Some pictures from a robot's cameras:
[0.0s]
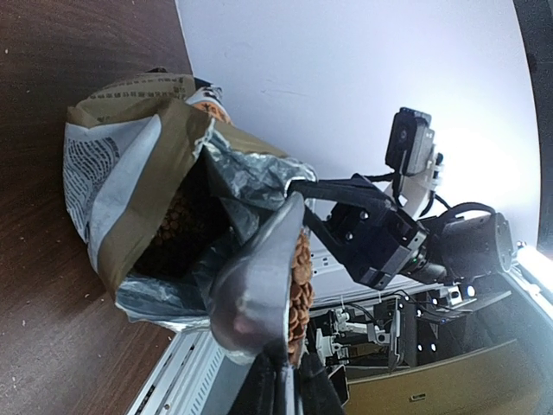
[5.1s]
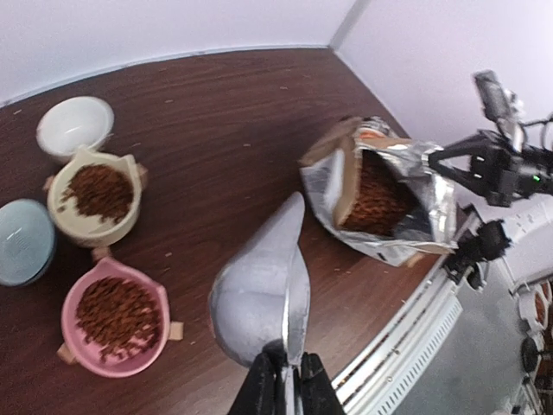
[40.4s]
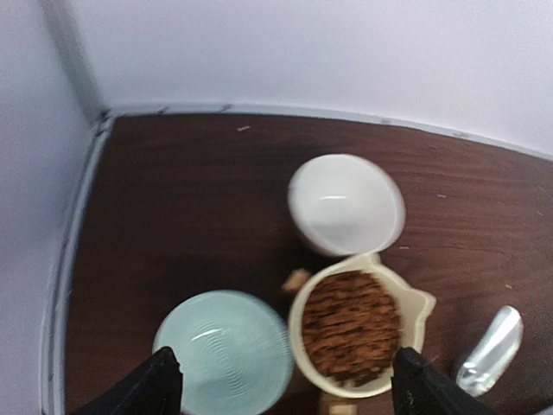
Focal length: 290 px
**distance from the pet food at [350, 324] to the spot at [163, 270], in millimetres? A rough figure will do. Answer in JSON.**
{"value_mm": 203}

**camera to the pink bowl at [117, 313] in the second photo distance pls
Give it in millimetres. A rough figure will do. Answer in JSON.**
{"value_mm": 285}

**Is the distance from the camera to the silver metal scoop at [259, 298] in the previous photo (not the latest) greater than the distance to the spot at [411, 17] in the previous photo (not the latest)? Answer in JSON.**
{"value": false}

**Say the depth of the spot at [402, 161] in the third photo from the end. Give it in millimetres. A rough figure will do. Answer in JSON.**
{"value_mm": 219}

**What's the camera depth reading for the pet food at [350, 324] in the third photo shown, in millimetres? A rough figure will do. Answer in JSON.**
{"value_mm": 254}

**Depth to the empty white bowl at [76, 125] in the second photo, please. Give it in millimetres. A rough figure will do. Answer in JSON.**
{"value_mm": 369}

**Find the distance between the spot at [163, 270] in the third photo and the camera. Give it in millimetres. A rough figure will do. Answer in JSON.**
{"value_mm": 298}

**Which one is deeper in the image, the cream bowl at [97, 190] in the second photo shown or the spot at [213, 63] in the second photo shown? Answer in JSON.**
{"value": "spot at [213, 63] in the second photo shown"}

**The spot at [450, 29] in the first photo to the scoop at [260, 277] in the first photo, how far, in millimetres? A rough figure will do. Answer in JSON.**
{"value_mm": 844}

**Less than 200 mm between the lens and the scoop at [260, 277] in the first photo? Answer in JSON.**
{"value": true}

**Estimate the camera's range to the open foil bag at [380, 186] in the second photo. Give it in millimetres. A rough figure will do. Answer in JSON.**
{"value_mm": 391}

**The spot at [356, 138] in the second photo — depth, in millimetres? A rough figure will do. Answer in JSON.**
{"value_mm": 319}

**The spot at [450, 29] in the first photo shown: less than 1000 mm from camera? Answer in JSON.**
{"value": true}

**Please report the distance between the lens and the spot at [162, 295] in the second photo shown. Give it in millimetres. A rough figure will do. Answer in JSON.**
{"value_mm": 290}

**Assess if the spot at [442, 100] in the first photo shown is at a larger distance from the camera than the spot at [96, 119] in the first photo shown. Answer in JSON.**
{"value": true}

